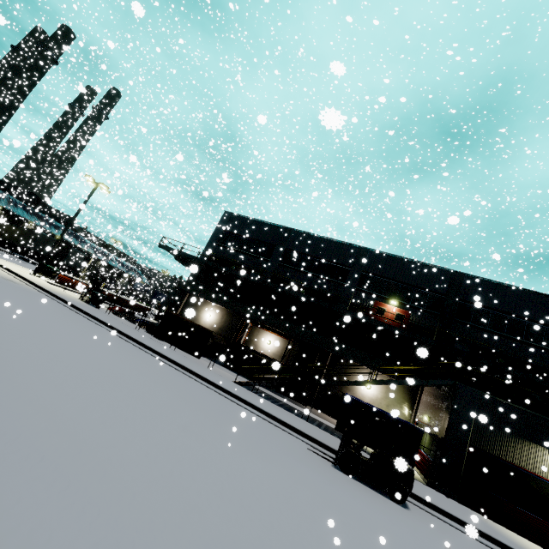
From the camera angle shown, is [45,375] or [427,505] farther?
[427,505]

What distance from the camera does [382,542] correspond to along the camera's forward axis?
4.91 metres

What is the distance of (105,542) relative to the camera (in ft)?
10.5

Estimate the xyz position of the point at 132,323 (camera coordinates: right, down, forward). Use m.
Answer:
(-12.02, 4.18, 23.25)

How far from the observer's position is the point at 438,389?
17203 mm

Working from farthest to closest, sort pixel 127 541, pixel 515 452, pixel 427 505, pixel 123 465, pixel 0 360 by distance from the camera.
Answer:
pixel 515 452 > pixel 427 505 > pixel 0 360 > pixel 123 465 > pixel 127 541

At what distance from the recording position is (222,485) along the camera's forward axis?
5.46 metres

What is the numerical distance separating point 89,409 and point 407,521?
922 centimetres

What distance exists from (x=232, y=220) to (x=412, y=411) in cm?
2519

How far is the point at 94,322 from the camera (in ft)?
53.8

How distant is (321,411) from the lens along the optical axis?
22172 millimetres

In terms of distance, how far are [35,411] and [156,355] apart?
10.1m

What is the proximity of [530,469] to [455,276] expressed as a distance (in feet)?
47.6

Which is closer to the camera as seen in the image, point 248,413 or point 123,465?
point 123,465

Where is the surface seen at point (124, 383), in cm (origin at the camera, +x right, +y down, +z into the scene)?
(-475, 344, 871)

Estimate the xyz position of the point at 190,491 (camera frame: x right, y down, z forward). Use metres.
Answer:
(-1.47, 3.82, 4.82)

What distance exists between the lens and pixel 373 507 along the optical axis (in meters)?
7.91

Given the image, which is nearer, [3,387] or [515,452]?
[3,387]

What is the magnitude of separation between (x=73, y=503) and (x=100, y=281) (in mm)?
24617

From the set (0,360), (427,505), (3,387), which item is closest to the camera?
(3,387)

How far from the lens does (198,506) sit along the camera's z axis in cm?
453

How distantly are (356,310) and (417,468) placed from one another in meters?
11.8

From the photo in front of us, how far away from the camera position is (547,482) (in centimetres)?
1190
